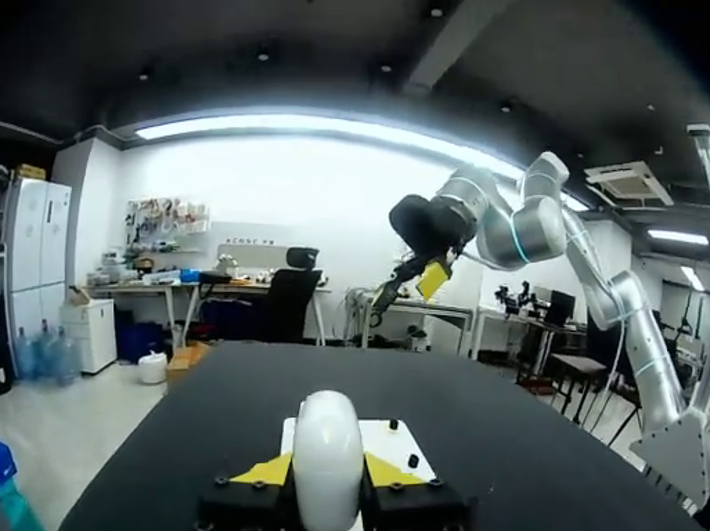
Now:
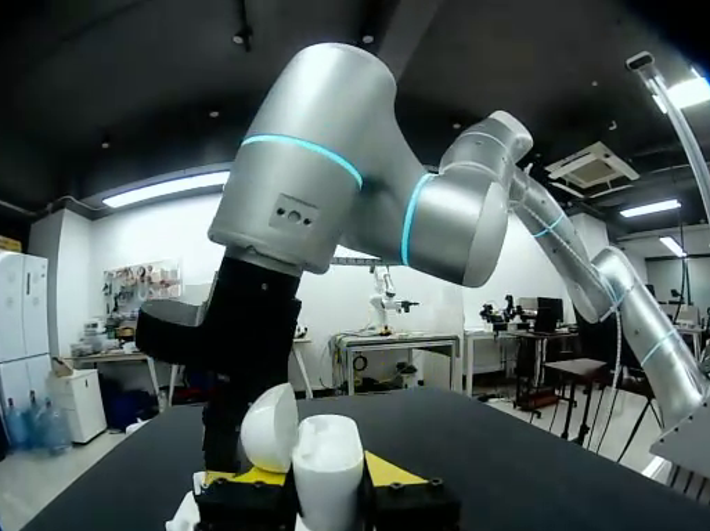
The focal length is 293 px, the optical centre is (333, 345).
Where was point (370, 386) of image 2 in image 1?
[380, 343]
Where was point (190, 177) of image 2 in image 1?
[228, 116]
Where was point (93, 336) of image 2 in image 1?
[112, 266]
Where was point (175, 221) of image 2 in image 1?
[207, 158]
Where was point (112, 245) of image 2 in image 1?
[140, 176]
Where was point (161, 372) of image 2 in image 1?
[178, 306]
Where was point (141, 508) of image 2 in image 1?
[241, 433]
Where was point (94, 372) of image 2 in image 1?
[110, 302]
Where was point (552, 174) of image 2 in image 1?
[590, 178]
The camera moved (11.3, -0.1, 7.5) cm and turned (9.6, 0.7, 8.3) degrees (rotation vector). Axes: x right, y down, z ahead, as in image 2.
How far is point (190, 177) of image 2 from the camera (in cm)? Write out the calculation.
In image 1: (228, 116)
Lens distortion: too large to triangulate
Depth ≈ 235.1 cm
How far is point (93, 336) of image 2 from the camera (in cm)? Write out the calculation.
In image 1: (112, 266)
Lens distortion: too large to triangulate
Depth ≈ 242.5 cm
